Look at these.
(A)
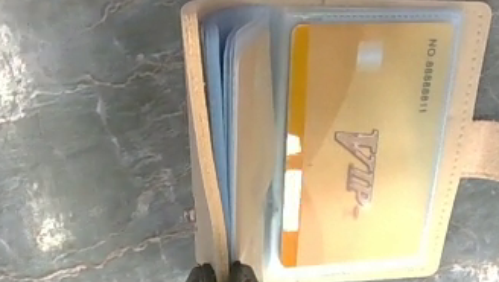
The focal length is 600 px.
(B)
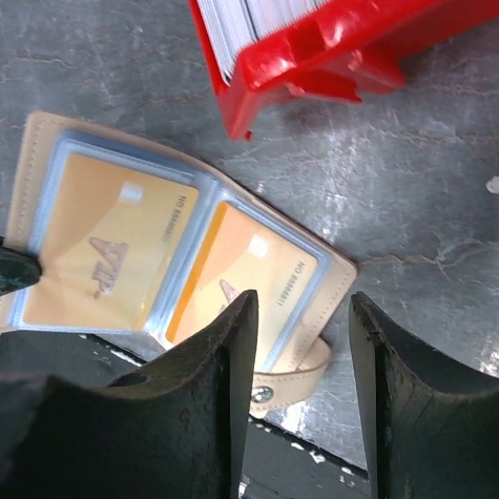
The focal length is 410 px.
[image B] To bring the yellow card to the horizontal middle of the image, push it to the right.
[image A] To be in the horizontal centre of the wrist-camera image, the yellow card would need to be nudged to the left.
